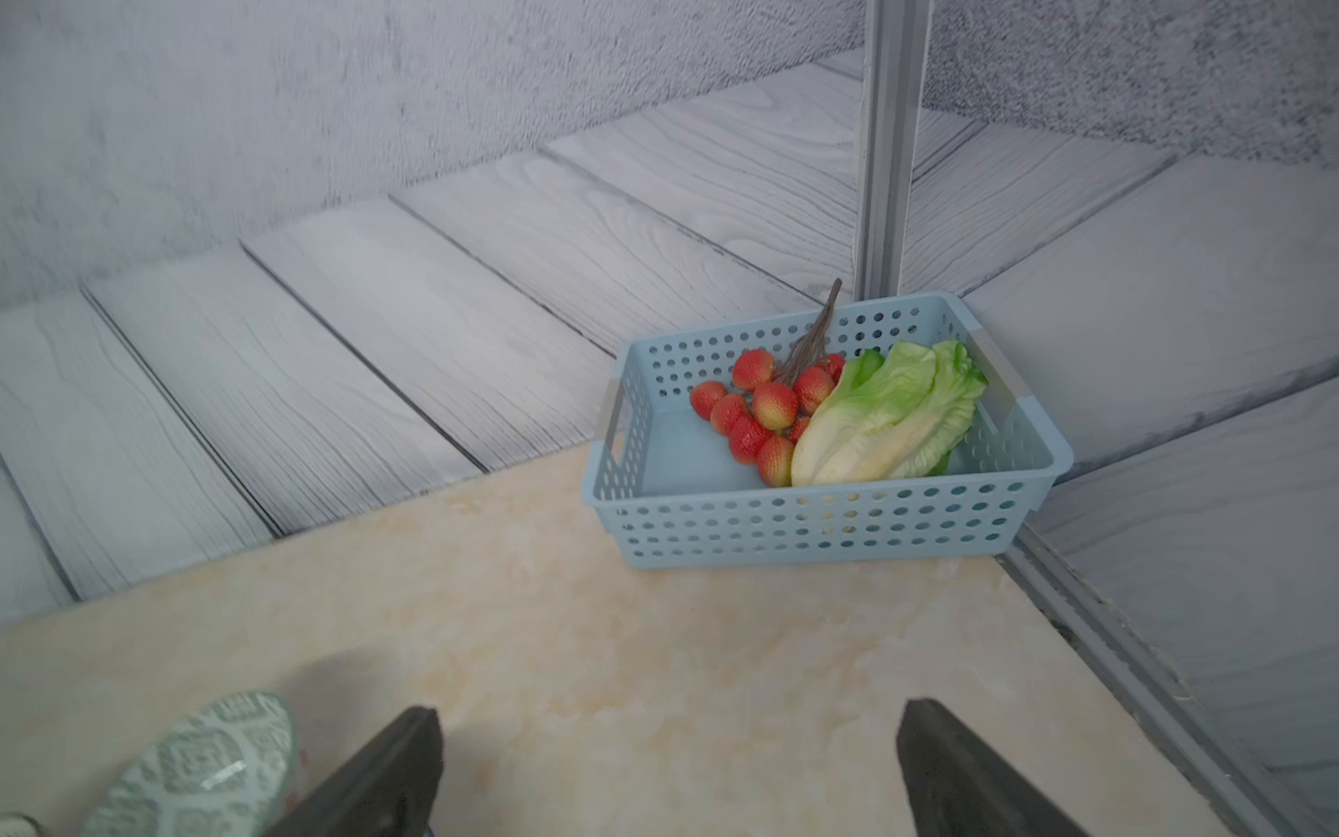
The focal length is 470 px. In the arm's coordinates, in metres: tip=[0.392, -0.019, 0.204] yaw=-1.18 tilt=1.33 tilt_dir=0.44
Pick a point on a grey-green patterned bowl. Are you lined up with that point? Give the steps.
Grey-green patterned bowl: pixel (206, 782)
Where the gripper would land if it went straight down: below the picture
Error right in the picture ≈ -0.335 m
Error up in the picture ≈ 0.049 m
Picture right, in the arm's axes = (cos(yaw), sin(yaw)) = (cos(-1.18), sin(-1.18)) = (0.381, -0.925)
Picture up, in the arm's axes = (-sin(yaw), cos(yaw)) = (0.925, 0.381)
Move = error right * picture right + error up * picture up = -0.335 * (0.381, -0.925) + 0.049 * (0.925, 0.381) = (-0.082, 0.329) m
Target = tip + move = (0.392, -0.019) + (-0.082, 0.329) = (0.310, 0.310) m
Length of the move = sqrt((-0.082)^2 + 0.329^2) = 0.339 m
Lined up (within 0.02 m)? 0.339 >= 0.02, so no
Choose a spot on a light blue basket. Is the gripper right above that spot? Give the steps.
Light blue basket: pixel (685, 507)
Where the gripper would land if it went straight down: below the picture
Error right in the picture ≈ -0.014 m
Error up in the picture ≈ 0.163 m
Picture right, in the arm's axes = (cos(yaw), sin(yaw)) = (cos(-1.18), sin(-1.18)) = (0.381, -0.925)
Picture up, in the arm's axes = (-sin(yaw), cos(yaw)) = (0.925, 0.381)
Move = error right * picture right + error up * picture up = -0.014 * (0.381, -0.925) + 0.163 * (0.925, 0.381) = (0.145, 0.075) m
Target = tip + move = (0.392, -0.019) + (0.145, 0.075) = (0.537, 0.056) m
Length of the move = sqrt(0.145^2 + 0.075^2) = 0.163 m
Lined up (within 0.02 m)? 0.163 >= 0.02, so no
